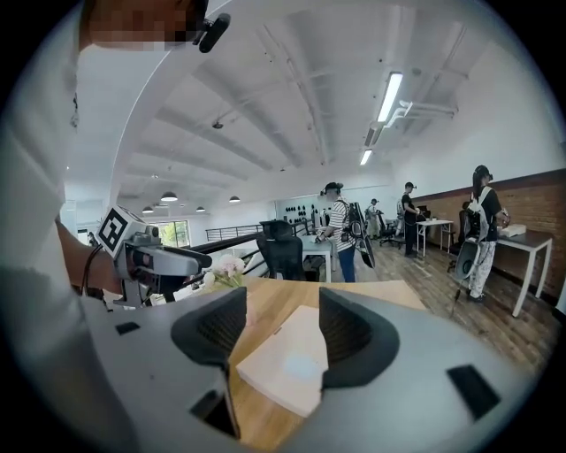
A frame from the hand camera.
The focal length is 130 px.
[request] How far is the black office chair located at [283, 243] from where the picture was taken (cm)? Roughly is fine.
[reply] 116 cm
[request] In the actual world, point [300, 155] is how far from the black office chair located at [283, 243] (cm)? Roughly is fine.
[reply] 495 cm
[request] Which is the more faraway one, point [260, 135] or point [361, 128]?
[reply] point [260, 135]
